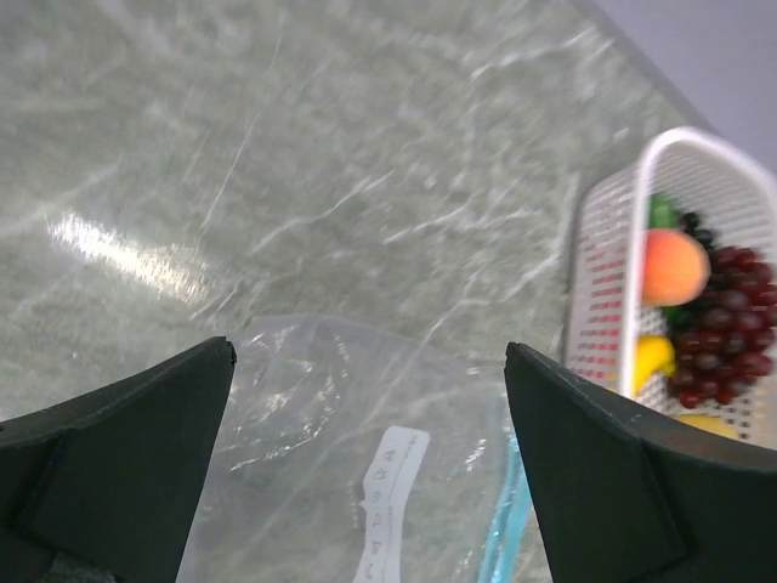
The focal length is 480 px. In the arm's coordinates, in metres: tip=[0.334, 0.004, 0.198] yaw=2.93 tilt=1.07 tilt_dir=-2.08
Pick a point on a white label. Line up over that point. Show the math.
White label: at (392, 473)
Where the gripper would land: (247, 348)
Error right in the picture ≈ 0.110 m
Error up in the picture ≈ -0.092 m
Picture right, in the arm's axes = (cos(yaw), sin(yaw)) = (cos(2.93), sin(2.93)) = (-0.978, 0.210)
Picture up, in the arm's axes = (-sin(yaw), cos(yaw)) = (-0.210, -0.978)
Move = error right × picture right + error up × picture up = 0.110 × (-0.978, 0.210) + (-0.092) × (-0.210, -0.978) = (-0.088, 0.113) m
New position = tip + move = (0.334, 0.004) + (-0.088, 0.113) = (0.246, 0.117) m
Length of the move = √((-0.088)² + 0.113²) = 0.143 m
Already lined up (within 0.02 m)? 0.143 ≥ 0.02, so no
